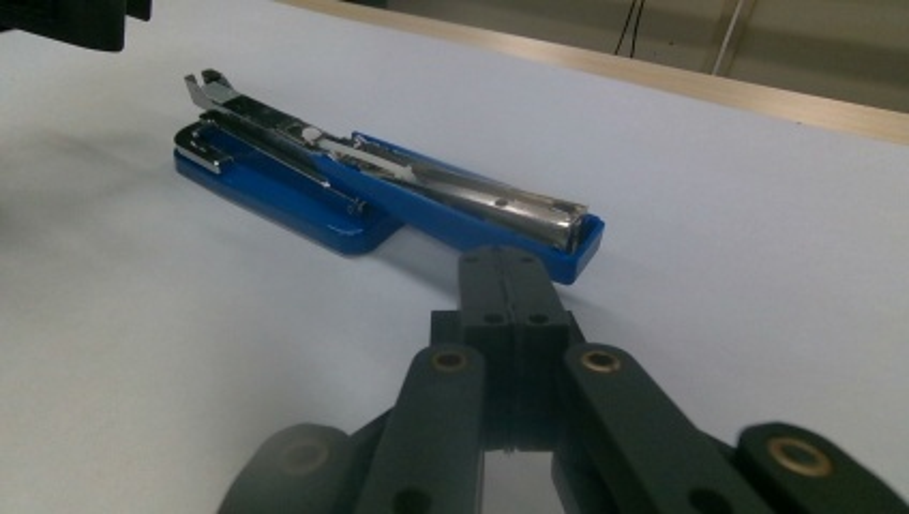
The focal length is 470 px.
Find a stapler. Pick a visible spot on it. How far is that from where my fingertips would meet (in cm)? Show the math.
Where the fingertips would meet: pixel (490, 283), depth ≈ 11.2 cm
Stapler: pixel (346, 187), depth ≈ 18.4 cm
Ahead = object depth - fingertip depth = 18.4 - 11.2 = 7.2 cm
Right of the fingertips ≈ -5.1 cm
Down from the fingertips ≈ -3.4 cm
Total distance = √(ahead² + right² + down²) = √(7.2² + (-5.1)² + (-3.4)²) = 9.5 cm
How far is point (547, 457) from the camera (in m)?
0.125
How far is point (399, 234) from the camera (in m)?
0.197
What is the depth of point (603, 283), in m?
0.175
